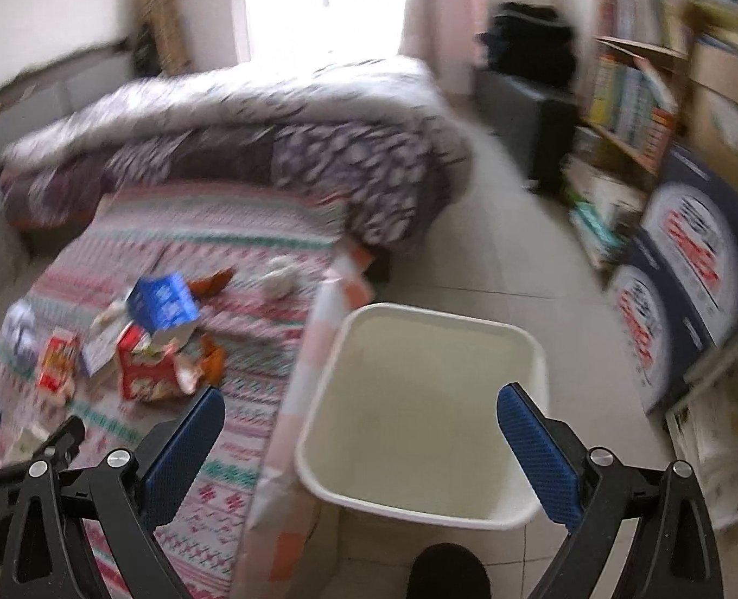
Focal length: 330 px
Can you tell me which is farther away, point 271,226 or point 190,40?
Answer:
point 190,40
how far point 426,281 from point 271,226
(Unit: inches) Leave out the unit.
Answer:
16.7
What's the depth of point 350,51 in this frame? (Unit: inches) Leave out the unit.
Answer:
81.4
What is the distance between the camera and point 615,312? (Unit: inches) Leave out the unit.
Answer:
27.8
